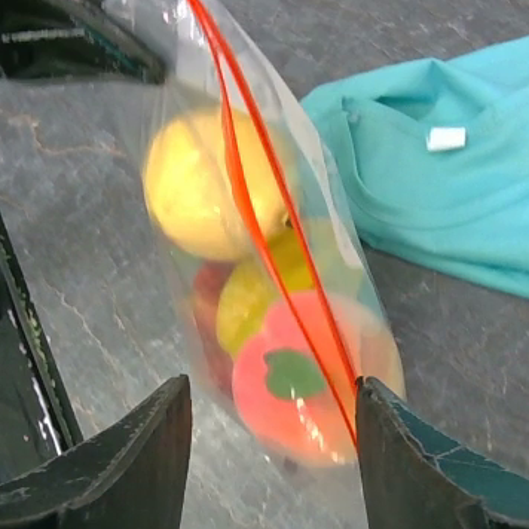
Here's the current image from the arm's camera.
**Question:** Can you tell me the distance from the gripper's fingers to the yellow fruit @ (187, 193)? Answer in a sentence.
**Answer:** Right now, the yellow fruit @ (187, 193) is 0.140 meters from the gripper tips.

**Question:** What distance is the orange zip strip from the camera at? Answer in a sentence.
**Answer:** Along the camera's viewing axis, the orange zip strip is 0.200 meters out.

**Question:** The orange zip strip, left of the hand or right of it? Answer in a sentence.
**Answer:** In the photo, the orange zip strip is found to the left of the gripper.

